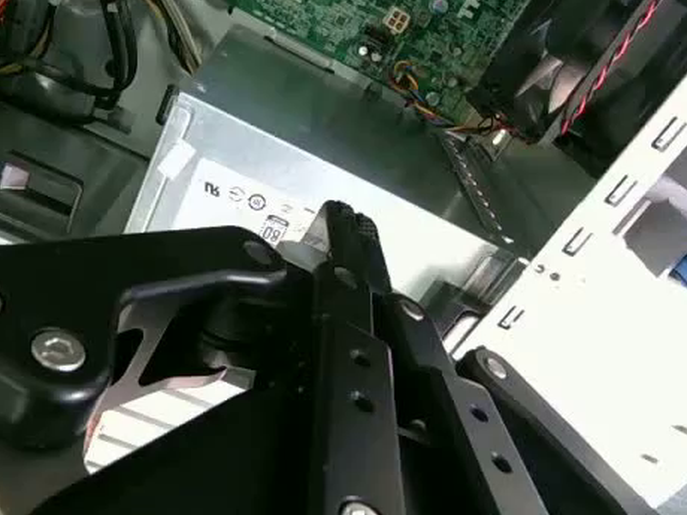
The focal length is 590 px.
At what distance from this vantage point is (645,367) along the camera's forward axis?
1.556ft

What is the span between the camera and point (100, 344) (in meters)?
0.074

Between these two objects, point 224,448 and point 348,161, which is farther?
point 348,161

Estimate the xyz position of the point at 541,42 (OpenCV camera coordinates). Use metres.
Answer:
(0.082, -0.090, 0.256)

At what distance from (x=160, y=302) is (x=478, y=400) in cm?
5.4

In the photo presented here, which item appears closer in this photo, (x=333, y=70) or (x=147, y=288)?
(x=147, y=288)

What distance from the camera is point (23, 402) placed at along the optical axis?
0.064 meters

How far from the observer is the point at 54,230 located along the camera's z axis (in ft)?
0.731

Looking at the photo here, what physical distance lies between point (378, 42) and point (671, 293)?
28.3 centimetres

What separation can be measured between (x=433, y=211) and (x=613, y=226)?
6.2cm

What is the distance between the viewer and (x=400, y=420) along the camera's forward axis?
0.102 metres

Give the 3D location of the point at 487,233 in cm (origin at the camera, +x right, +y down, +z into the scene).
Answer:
(5.7, -0.9, 23.9)

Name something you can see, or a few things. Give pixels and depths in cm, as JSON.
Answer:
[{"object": "power-supply box", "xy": [418, 208], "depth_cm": 22.3}]

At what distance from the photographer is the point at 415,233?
8.95 inches

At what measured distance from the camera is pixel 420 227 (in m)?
0.226

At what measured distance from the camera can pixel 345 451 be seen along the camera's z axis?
71 mm

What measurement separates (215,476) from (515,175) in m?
0.256

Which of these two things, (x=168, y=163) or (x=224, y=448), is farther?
(x=168, y=163)
